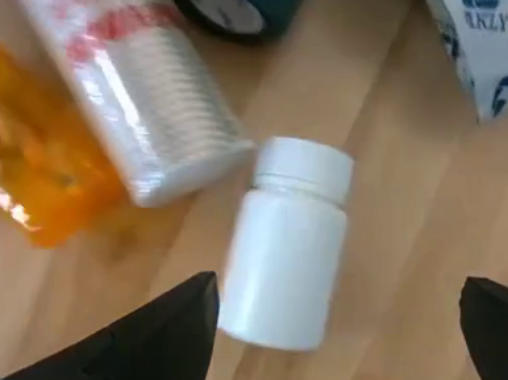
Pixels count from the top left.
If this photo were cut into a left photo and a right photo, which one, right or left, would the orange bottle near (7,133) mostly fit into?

left

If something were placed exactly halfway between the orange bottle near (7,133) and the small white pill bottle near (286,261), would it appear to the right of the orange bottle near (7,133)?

yes

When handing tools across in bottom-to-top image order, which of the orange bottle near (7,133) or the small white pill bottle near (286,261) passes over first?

the small white pill bottle

